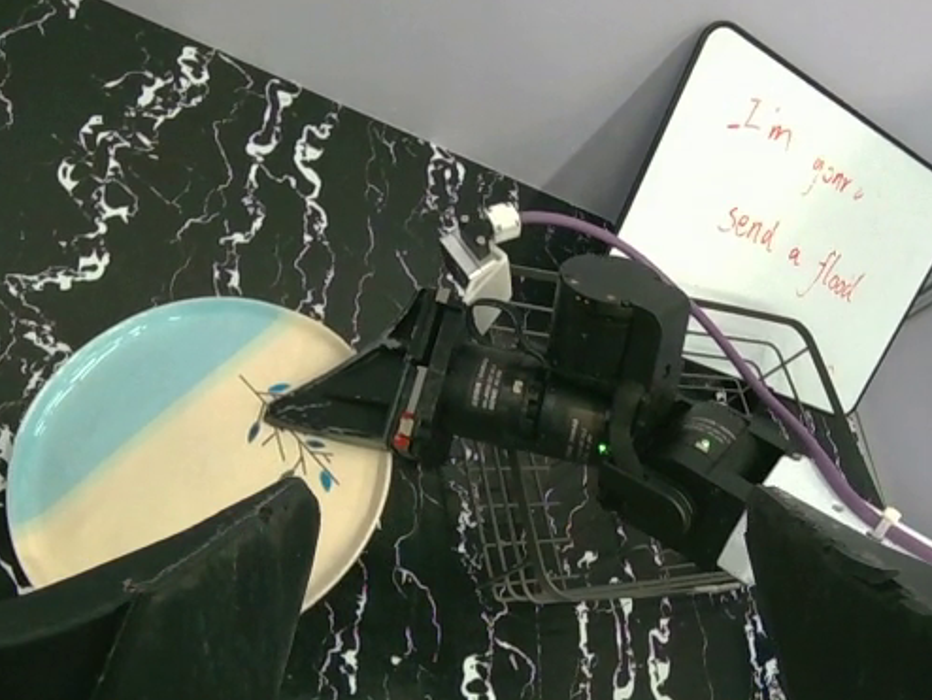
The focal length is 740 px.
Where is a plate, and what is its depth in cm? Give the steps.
Location: (146, 434)
Edge pixels: (18, 432), (391, 463)
Size in pixels = sqrt((391 - 18)**2 + (463 - 432)**2) = 374 px
Actual size ~ 20.3 cm
Depth = focal length * actual size / size in pixels = 740 * 20.3 / 374 = 40.2 cm
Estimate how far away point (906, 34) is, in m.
0.666
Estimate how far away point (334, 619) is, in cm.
47.3
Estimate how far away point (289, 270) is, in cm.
57.6
